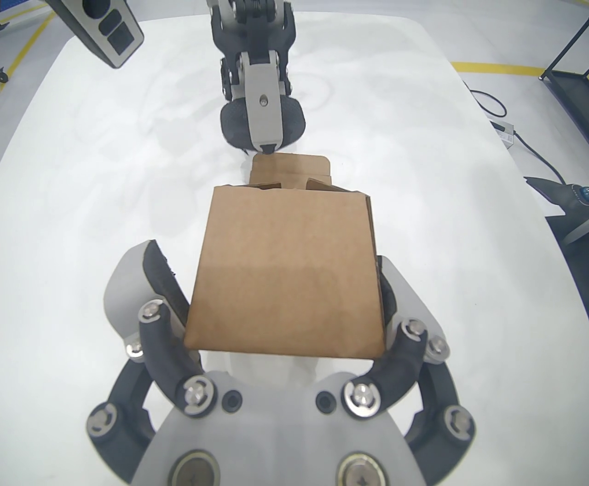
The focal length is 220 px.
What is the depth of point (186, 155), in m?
0.225
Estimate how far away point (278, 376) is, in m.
0.156
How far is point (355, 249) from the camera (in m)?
0.101
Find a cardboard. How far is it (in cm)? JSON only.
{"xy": [287, 275], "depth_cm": 9.6}
